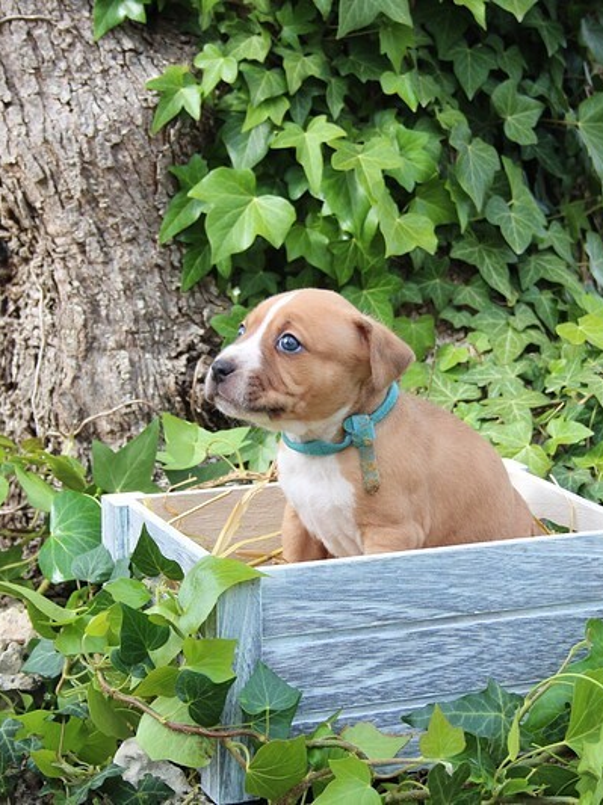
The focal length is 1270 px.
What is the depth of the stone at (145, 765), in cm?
243.8
